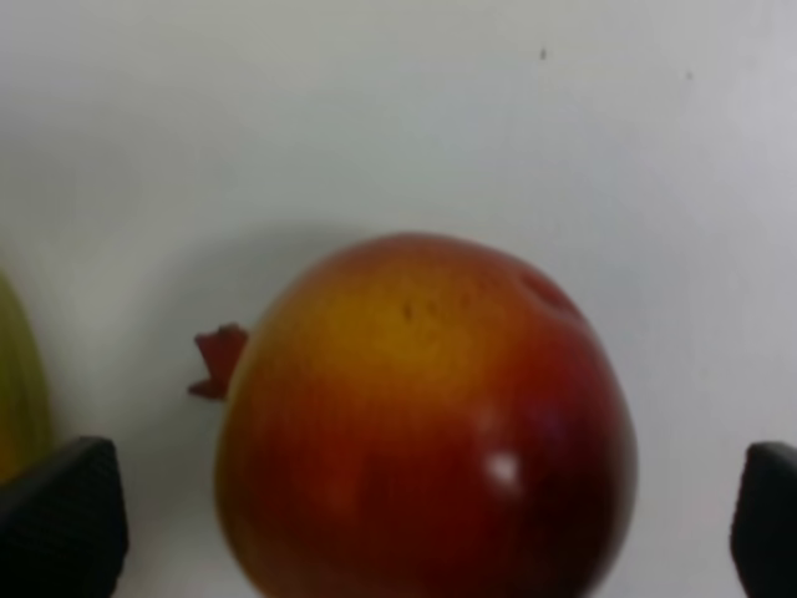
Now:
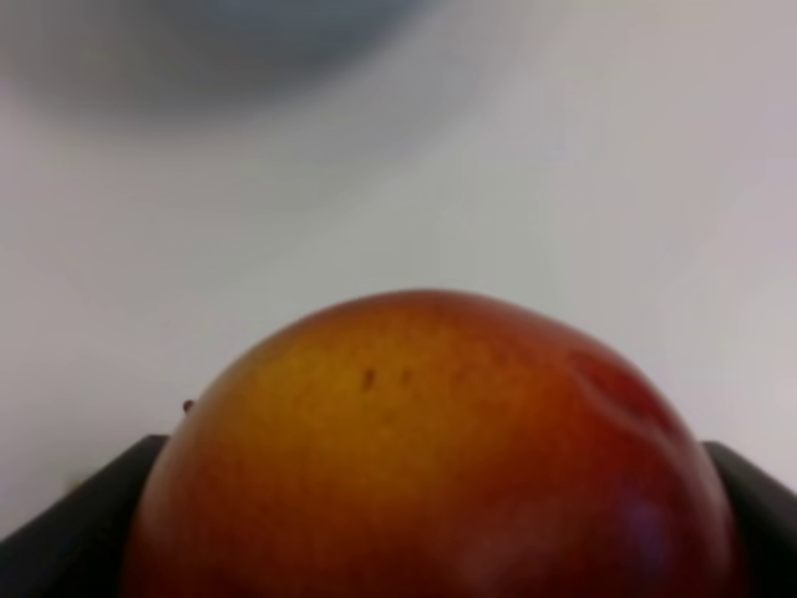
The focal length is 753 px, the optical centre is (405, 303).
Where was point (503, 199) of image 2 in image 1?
out of view
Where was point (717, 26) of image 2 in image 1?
out of view
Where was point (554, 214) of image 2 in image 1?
out of view
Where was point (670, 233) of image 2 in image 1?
out of view
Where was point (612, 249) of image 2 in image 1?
out of view
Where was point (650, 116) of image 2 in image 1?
out of view
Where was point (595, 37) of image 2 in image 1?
out of view
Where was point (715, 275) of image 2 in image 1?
out of view
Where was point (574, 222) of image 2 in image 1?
out of view
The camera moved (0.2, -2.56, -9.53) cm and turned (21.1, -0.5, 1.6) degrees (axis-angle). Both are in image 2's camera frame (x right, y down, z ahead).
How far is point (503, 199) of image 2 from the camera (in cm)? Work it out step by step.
Same point in image 1: out of view, so can't triangulate
Estimated depth ≈ 29.7 cm
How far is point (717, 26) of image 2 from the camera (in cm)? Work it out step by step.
Same point in image 1: out of view, so can't triangulate
Estimated depth ≈ 31.4 cm
